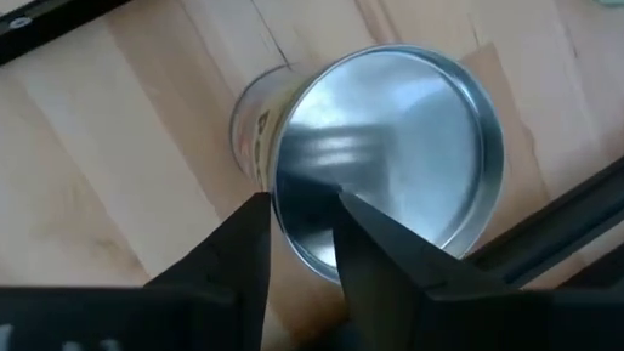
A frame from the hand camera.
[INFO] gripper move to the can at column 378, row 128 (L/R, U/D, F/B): right 0.020 m; up 0.022 m; forward 0.005 m
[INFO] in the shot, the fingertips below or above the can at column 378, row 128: below
